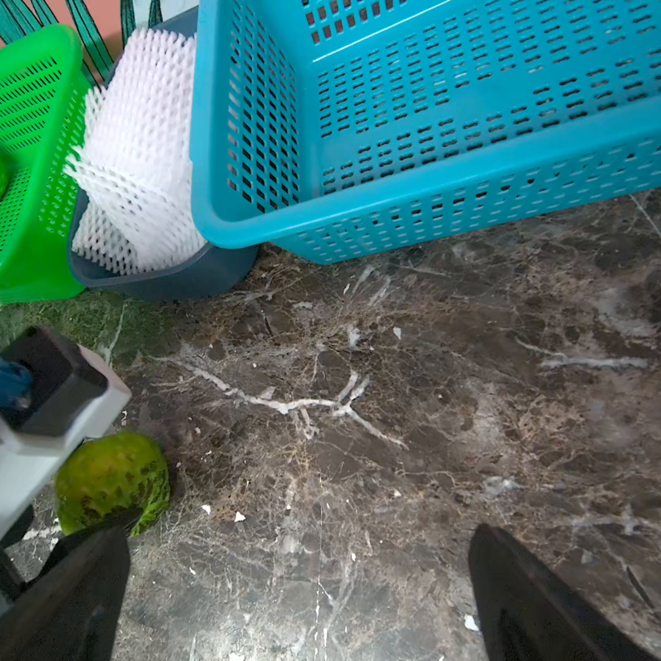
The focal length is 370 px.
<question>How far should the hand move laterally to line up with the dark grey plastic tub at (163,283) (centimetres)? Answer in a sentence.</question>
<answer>The lateral shift required before the jaws line up with the dark grey plastic tub at (163,283) is 9.9 cm left.</answer>
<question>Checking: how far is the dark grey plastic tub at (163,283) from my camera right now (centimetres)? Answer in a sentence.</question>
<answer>The distance from the camera to the dark grey plastic tub at (163,283) is 28.0 cm.</answer>
